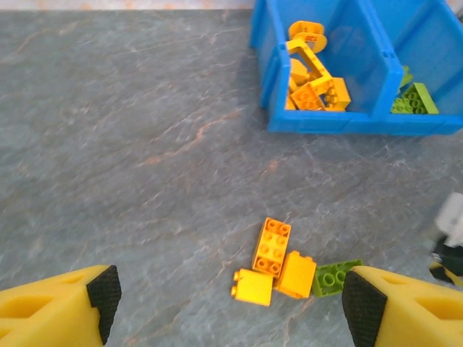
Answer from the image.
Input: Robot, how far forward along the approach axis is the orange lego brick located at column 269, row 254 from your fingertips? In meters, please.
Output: 0.185 meters.
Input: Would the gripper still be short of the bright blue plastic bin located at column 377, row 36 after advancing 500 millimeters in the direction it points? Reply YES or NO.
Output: NO.
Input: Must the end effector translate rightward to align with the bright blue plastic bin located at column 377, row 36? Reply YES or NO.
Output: YES.
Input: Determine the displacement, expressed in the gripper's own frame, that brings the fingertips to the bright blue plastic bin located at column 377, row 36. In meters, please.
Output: Right by 0.198 meters / up by 0.074 meters / forward by 0.364 meters.
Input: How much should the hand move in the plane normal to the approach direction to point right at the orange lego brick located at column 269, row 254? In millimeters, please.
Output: Right by 44 millimeters / down by 153 millimeters.
